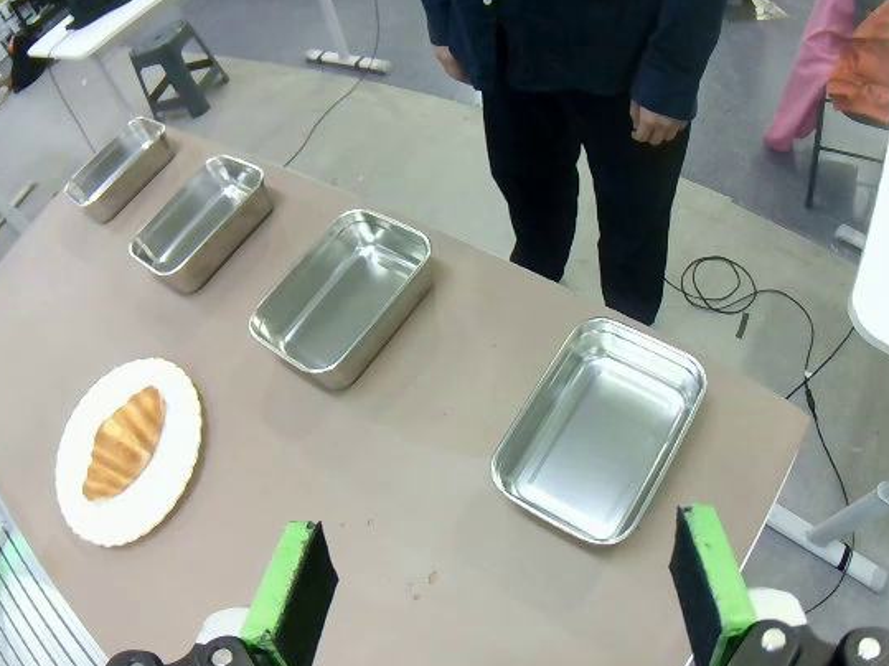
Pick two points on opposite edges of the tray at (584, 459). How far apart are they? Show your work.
Physical size ≈ 13.3 cm
Opposite edges: (532, 394), (669, 464)
Size in pixels = √((669 − 532)² + (464 − 394)²) = 154 px
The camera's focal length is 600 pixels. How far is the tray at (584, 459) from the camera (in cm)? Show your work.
Depth = focal length × physical size ÷ size in pixels = 600 × 13.3 ÷ 154 = 51.8 cm
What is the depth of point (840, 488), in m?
1.294
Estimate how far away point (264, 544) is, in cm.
52.7
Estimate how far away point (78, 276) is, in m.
0.737
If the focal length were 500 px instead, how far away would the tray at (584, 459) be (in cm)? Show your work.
Depth = focal length × physical size ÷ size in pixels = 500 × 13.3 ÷ 154 = 43.2 cm
